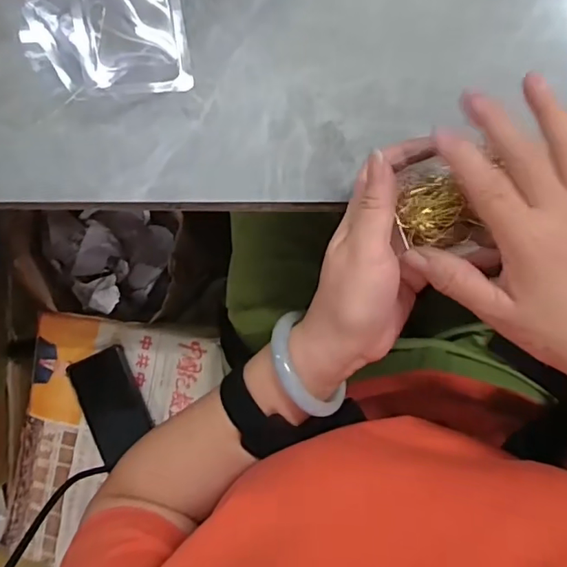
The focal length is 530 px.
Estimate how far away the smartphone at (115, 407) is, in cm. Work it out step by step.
Edges: (72, 363), (114, 466)
Real size across the line of sight: about 14.2 cm
Size in pixels = sqrt((114 - 72)^2 + (466 - 363)^2) = 111 px
Distance from the camera = focal length * real size / size in pixels = 530 * 14.2 / 111 = 67.8 cm
